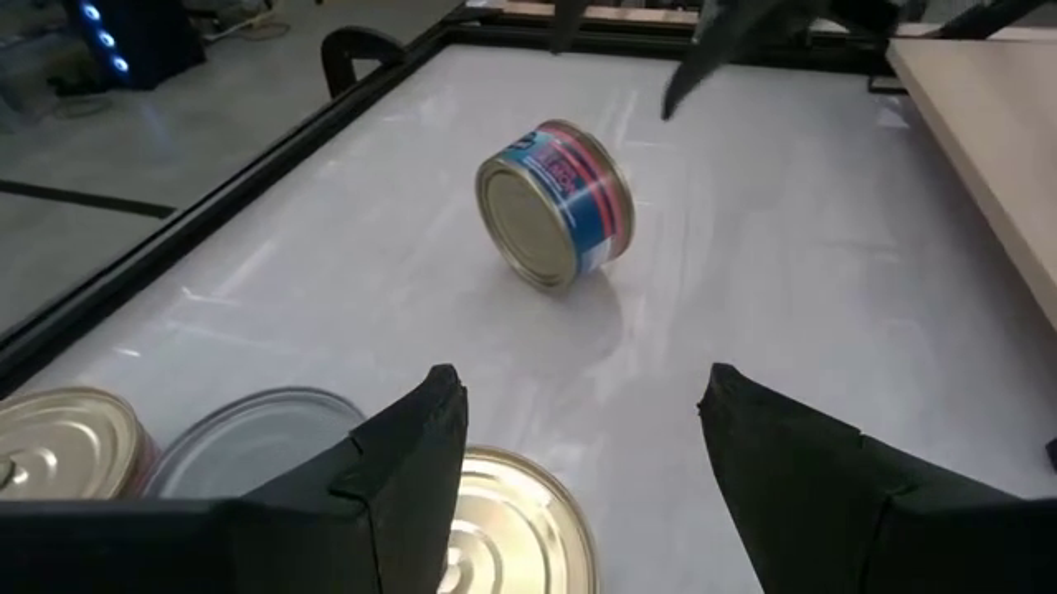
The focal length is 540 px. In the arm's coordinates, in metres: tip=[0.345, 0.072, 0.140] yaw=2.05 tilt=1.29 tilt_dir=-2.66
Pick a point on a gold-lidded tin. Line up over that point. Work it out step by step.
Gold-lidded tin: pixel (516, 527)
Spot straight below the gripper: (577, 584)
Gap right in the picture ≈ -0.018 m
Gap up in the picture ≈ 0.017 m
Picture right, in the arm's axes = (cos(yaw), sin(yaw)) = (cos(2.05), sin(2.05)) = (-0.461, 0.887)
Picture up, in the arm's axes = (-sin(yaw), cos(yaw)) = (-0.887, -0.461)
Move = gap right × picture right + gap up × picture up = -0.018 × (-0.461, 0.887) + 0.017 × (-0.887, -0.461) = (-0.007, -0.024) m
Goal = tip + move = (0.345, 0.072) + (-0.007, -0.024) = (0.338, 0.048) m
Distance to move = √((-0.007)² + (-0.024)²) = 0.025 m
Already lined up (within 0.02 m)? 0.025 ≥ 0.02, so no
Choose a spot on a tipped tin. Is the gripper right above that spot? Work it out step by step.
Tipped tin: pixel (555, 202)
Spot straight below the gripper: (577, 584)
Gap right in the picture ≈ 0.000 m
Gap up in the picture ≈ 0.153 m
Picture right, in the arm's axes = (cos(yaw), sin(yaw)) = (cos(2.05), sin(2.05)) = (-0.461, 0.887)
Picture up, in the arm's axes = (-sin(yaw), cos(yaw)) = (-0.887, -0.461)
Move = gap right × picture right + gap up × picture up = 0.000 × (-0.461, 0.887) + 0.153 × (-0.887, -0.461) = (-0.136, -0.071) m
Goal = tip + move = (0.345, 0.072) + (-0.136, -0.071) = (0.209, 0.001) m
Distance to move = √((-0.136)² + (-0.071)²) = 0.153 m
Lined up (within 0.02 m)? 0.153 ≥ 0.02, so no
